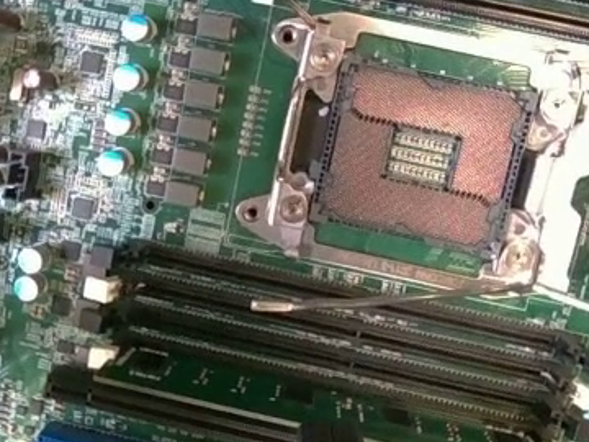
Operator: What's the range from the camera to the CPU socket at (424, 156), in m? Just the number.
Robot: 0.199
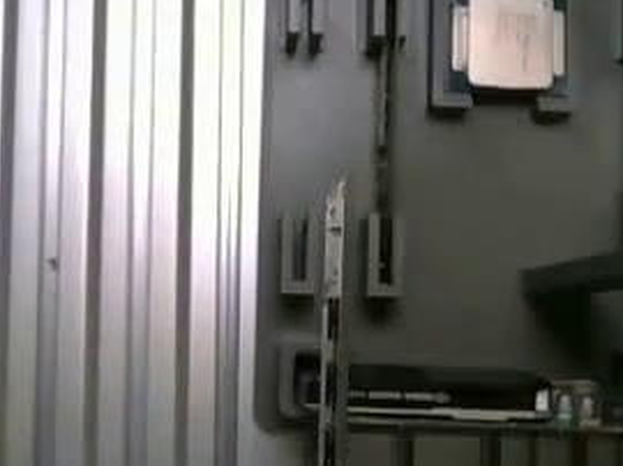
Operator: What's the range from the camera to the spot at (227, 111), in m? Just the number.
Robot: 0.414
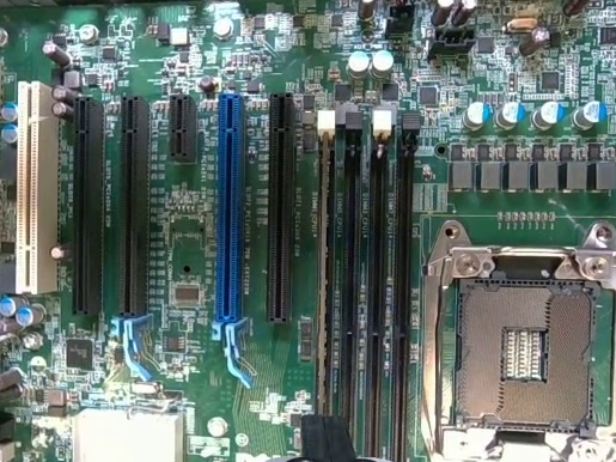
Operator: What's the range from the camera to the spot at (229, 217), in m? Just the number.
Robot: 0.188
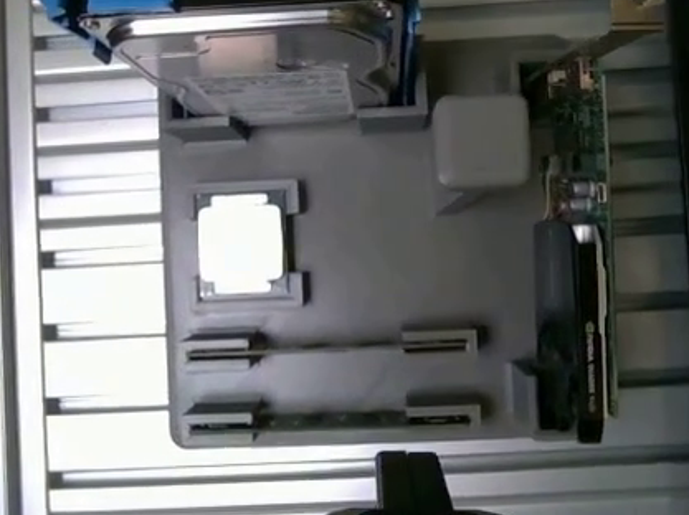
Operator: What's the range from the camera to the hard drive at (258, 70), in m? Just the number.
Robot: 0.238
